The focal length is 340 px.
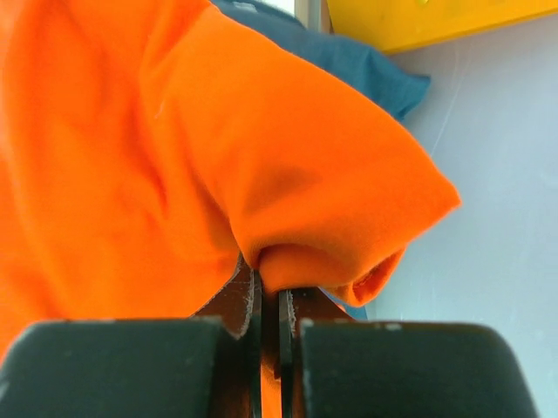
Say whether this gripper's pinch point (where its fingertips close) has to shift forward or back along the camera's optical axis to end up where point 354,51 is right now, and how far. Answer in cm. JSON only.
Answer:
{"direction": "forward", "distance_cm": 5.9}

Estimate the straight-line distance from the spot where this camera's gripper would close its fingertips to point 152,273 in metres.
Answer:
0.06

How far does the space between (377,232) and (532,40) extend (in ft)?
0.51

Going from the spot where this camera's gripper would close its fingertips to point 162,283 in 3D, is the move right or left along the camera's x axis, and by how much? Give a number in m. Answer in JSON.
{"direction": "left", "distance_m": 0.050}

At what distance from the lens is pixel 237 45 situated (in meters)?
0.12

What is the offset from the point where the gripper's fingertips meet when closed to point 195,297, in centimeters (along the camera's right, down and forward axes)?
(-3.4, 1.8, 0.3)

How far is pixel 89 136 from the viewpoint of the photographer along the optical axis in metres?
0.15

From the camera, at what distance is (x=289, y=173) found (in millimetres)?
101

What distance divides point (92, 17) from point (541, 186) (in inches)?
8.73

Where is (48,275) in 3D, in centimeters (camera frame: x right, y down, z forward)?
(-10.2, 2.9, 15.0)

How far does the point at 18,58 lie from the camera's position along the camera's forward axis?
5.33 inches

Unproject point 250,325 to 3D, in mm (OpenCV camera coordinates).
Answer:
(-6, 24, 71)

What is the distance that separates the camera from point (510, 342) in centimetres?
19.5

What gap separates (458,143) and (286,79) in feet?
0.50

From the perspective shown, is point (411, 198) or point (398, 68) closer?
point (411, 198)

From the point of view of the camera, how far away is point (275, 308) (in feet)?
0.29

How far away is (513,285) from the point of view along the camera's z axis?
19.0 cm

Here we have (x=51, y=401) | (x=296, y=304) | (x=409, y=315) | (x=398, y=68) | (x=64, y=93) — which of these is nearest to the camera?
(x=51, y=401)

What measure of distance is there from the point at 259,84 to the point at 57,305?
0.437ft

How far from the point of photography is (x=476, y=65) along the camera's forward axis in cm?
19.5

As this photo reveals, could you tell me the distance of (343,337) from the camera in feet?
0.11

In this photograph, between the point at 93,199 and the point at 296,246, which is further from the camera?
the point at 93,199

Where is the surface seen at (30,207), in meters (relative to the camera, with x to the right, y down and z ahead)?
(-0.106, -0.001, 0.145)

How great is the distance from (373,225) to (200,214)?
0.235 feet

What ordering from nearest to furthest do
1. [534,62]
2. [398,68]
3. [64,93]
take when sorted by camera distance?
[64,93], [534,62], [398,68]

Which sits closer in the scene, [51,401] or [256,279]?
[51,401]
